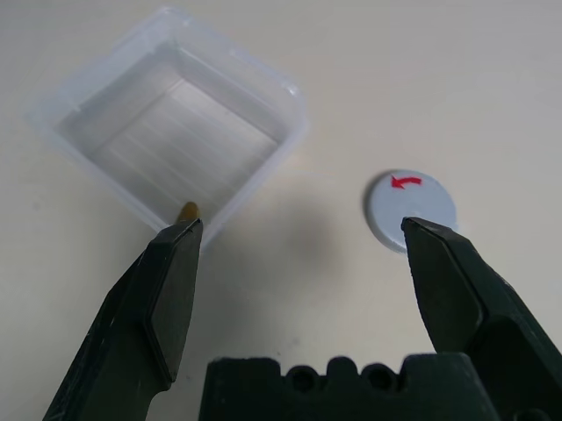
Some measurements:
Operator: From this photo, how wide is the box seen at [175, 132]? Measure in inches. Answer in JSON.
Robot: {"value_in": 4.2}
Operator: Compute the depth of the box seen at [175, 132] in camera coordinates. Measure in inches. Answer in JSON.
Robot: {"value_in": 8.6}
